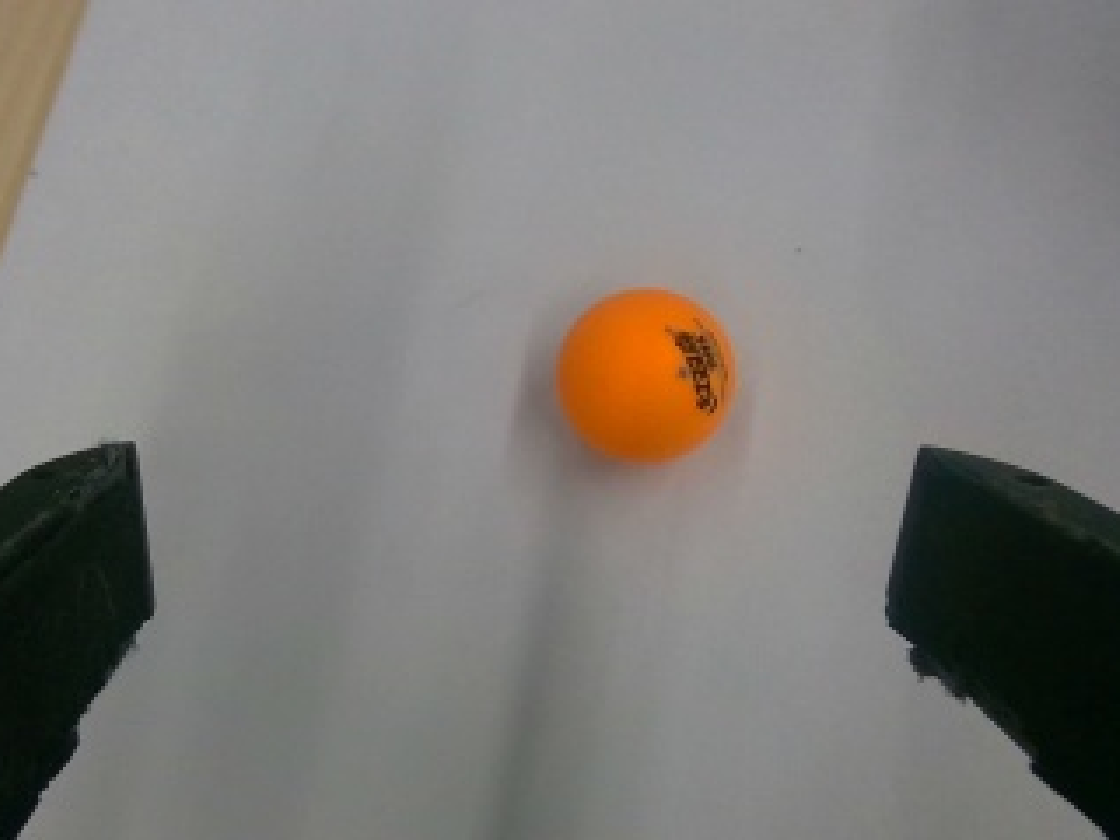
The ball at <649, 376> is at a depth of 15.9 centimetres.
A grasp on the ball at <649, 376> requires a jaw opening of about 3.8 centimetres.
